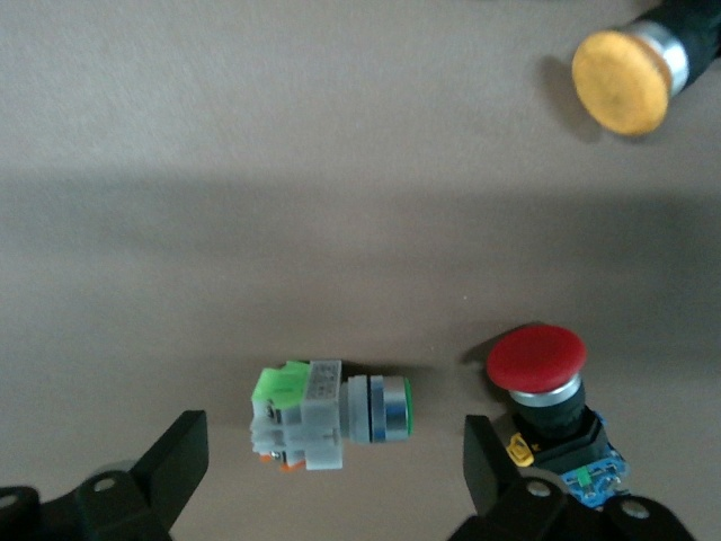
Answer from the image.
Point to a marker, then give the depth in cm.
I can't see the marker here.

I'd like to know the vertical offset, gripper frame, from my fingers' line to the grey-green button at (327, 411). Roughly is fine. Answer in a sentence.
Nudge it 1 cm up.

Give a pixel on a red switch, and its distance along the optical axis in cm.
(541, 378), 17 cm

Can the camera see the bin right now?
No.

